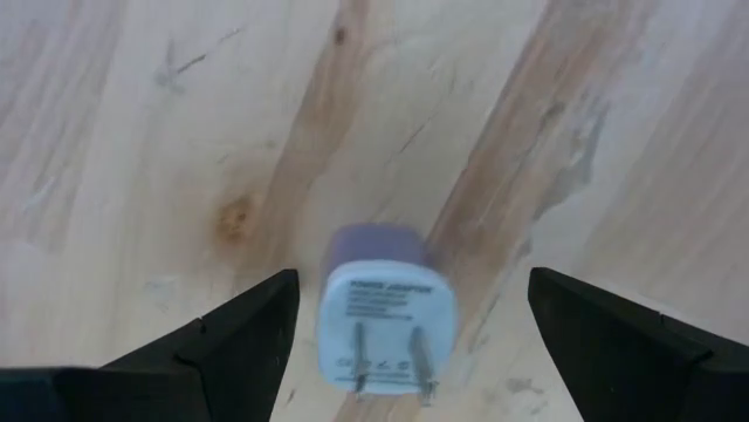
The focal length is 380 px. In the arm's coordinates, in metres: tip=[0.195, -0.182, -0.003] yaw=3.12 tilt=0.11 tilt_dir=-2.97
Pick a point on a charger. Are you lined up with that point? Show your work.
Charger: at (389, 308)
Where the gripper would land: (412, 281)
Error right in the picture ≈ -0.010 m
Error up in the picture ≈ 0.011 m (as if seen from straight overhead; perspective puts the point's pixel below the landing spot)
Picture right, in the arm's axes = (cos(yaw), sin(yaw)) = (cos(3.12), sin(3.12)) = (-1.000, 0.022)
Picture up, in the arm's axes = (-sin(yaw), cos(yaw)) = (-0.022, -1.000)
Move = error right × picture right + error up × picture up = -0.010 × (-1.000, 0.022) + 0.011 × (-0.022, -1.000) = (0.010, -0.011) m
Target = tip + move = (0.195, -0.182) + (0.010, -0.011) = (0.205, -0.193) m
Distance to move = √(0.010² + (-0.011)²) = 0.015 m
Lined up (within 0.02 m)? 0.015 < 0.02, so yes
